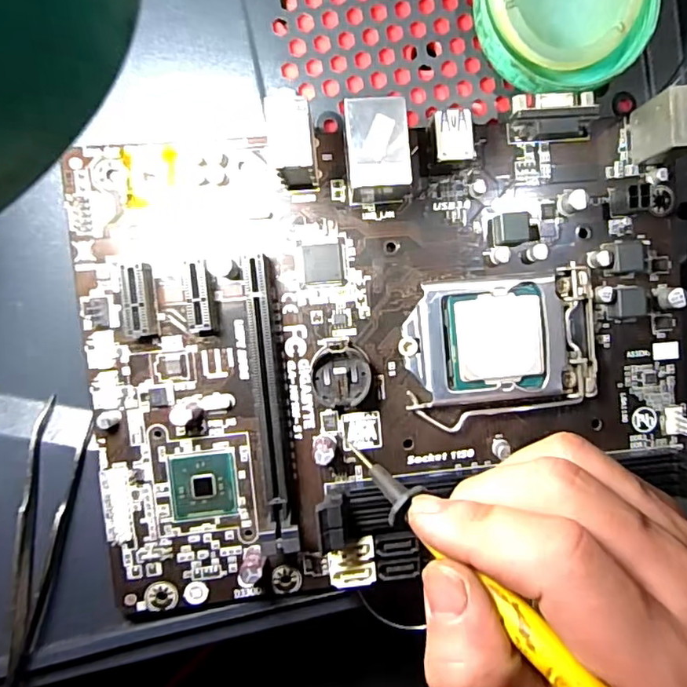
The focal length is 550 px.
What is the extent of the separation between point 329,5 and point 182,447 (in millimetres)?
169

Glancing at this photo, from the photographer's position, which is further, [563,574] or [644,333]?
[644,333]

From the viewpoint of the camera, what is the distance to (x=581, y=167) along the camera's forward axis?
0.666ft

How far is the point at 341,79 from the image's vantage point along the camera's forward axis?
0.203 metres

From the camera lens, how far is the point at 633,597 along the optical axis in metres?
0.128

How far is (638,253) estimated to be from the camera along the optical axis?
19.7cm

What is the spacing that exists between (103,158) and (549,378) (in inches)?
7.02

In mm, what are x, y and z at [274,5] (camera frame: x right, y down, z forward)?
(-24, -121, 199)

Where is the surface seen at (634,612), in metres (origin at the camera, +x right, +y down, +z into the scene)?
(0.070, 0.064, 0.126)

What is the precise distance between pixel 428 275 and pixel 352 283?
29 mm

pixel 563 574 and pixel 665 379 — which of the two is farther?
pixel 665 379

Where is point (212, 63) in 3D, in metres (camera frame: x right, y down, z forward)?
(-0.045, -0.099, 0.200)

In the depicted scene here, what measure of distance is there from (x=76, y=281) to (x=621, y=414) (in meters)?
0.209

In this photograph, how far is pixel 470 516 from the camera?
0.151 m

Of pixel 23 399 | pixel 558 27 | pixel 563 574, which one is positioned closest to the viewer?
pixel 563 574

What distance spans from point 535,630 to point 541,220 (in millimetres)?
140

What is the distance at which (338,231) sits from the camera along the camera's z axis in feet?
0.670

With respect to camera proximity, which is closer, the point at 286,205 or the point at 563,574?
the point at 563,574

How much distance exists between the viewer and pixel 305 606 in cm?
21.7

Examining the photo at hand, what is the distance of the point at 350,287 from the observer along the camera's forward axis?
0.206 m

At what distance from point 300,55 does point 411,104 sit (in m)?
0.043

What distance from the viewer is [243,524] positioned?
0.689 feet

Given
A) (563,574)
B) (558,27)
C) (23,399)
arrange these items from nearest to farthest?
(563,574), (558,27), (23,399)
